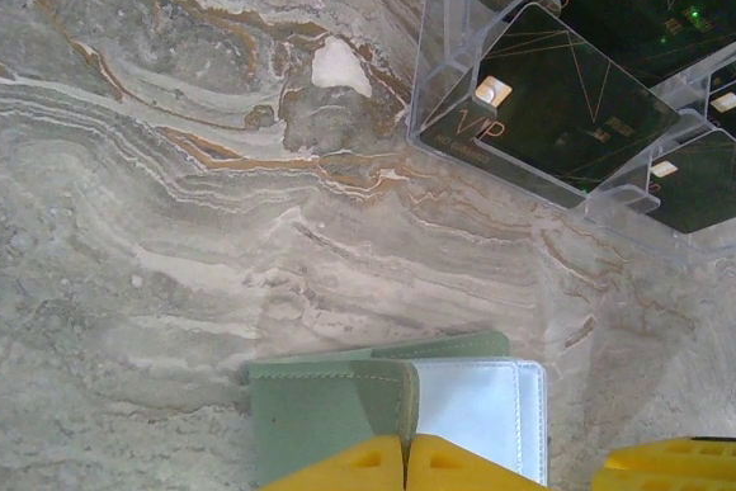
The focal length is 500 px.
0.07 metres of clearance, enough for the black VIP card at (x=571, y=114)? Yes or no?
Yes.
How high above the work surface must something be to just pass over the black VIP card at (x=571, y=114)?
0.048 metres.
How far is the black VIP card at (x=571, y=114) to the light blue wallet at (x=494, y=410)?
0.104 metres.
